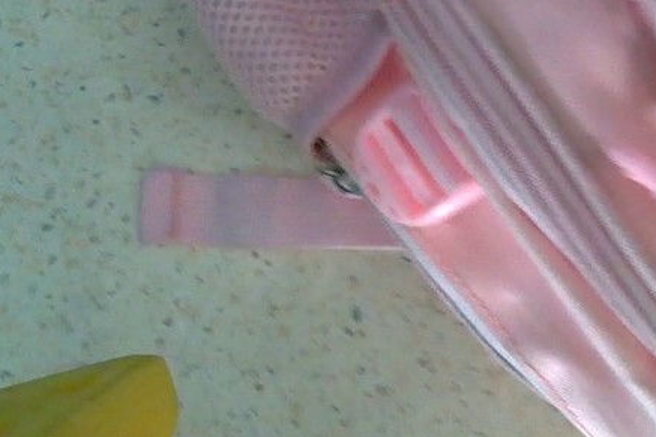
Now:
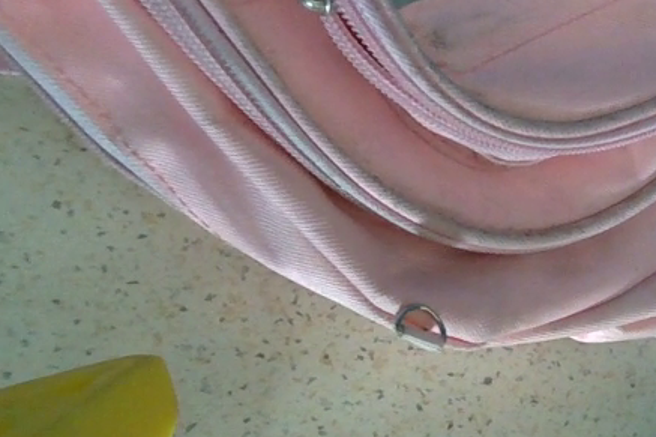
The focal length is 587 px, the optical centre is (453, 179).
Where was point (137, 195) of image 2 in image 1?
[486, 354]
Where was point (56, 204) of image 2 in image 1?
[421, 362]
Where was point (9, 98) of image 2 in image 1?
[387, 266]
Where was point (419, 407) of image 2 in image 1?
out of view
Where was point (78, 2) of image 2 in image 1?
[492, 235]
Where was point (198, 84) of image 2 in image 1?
[627, 345]
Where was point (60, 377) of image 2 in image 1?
on the gripper
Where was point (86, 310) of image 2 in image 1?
out of view
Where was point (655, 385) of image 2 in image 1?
out of view
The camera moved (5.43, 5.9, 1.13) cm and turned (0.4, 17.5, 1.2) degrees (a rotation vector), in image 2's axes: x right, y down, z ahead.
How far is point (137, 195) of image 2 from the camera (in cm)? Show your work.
Match in image 1: (486, 354)
Lens distortion: small
Corrected for the turn = (486, 354) rotated by (-0.4, -17.5, -1.2) degrees = (307, 365)
Parallax in x = 307 - 137 = 170 px
Pixels from centre = 307 - 453 = -146 px
Depth = (focal length · move right - pixels from centre · move ahead) / parallax = (587 · 5.43 - (-146) · 1.13) / 170 = (3187.41 - (-164.98)) / 170 = 3352.39 / 170 = 19.7 cm
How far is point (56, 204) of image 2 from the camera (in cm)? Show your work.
Match in image 1: (421, 362)
Lens distortion: small
Corrected for the turn = (421, 362) rotated by (-0.4, -17.5, -1.2) degrees = (236, 381)
Parallax in x = 236 - 56 = 180 px
Pixels from centre = 236 - 453 = -217 px
Depth = (focal length · move right - pixels from centre · move ahead) / parallax = (587 · 5.43 - (-217) · 1.13) / 180 = (3187.41 - (-245.21)) / 180 = 3432.62 / 180 = 19.1 cm
